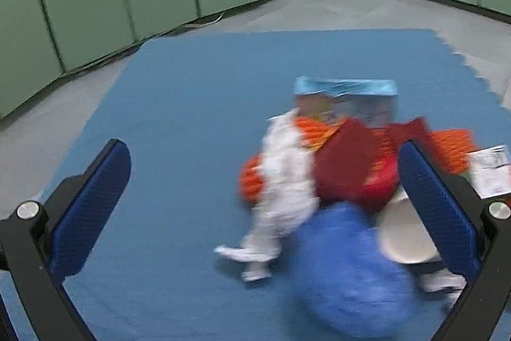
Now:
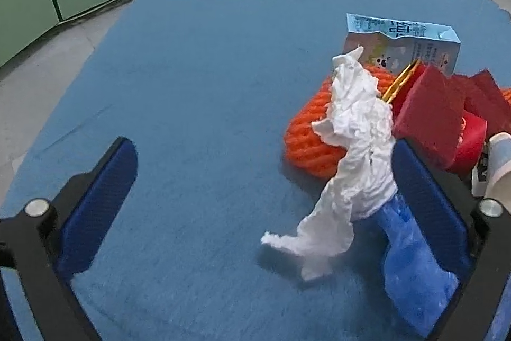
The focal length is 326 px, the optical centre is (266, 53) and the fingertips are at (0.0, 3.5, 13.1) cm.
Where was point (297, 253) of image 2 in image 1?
[240, 260]
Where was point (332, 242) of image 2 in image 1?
[265, 252]
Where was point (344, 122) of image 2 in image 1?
[268, 165]
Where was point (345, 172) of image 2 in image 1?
[266, 201]
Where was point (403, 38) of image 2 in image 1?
[344, 95]
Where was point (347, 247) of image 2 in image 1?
[276, 255]
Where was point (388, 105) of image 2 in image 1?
[310, 152]
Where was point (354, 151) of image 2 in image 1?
[271, 186]
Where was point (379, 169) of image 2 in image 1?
[293, 198]
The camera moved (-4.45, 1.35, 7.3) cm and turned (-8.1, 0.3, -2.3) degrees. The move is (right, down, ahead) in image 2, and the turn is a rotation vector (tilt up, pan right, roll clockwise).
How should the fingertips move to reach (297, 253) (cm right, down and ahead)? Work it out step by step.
In image 1: (240, 260)
Lens distortion: too large to triangulate
Depth by eye ≈ 15.3 cm
Right of the camera ≈ 1.7 cm
Down from the camera ≈ 11.0 cm
Offset = (right, down, depth) − fingertips = (1.7, 11.0, 15.3) − (0.0, 3.5, 13.1) = (1.7, 7.5, 2.2) cm
Between the fingers? no
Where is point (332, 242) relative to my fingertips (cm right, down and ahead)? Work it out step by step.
In image 1: (265, 252)
Lens distortion: too large to triangulate
Depth by eye ≈ 14.9 cm
Right of the camera ≈ 3.5 cm
Down from the camera ≈ 10.0 cm
Offset = (right, down, depth) − fingertips = (3.5, 10.0, 14.9) − (0.0, 3.5, 13.1) = (3.5, 6.5, 1.8) cm
Between the fingers? no
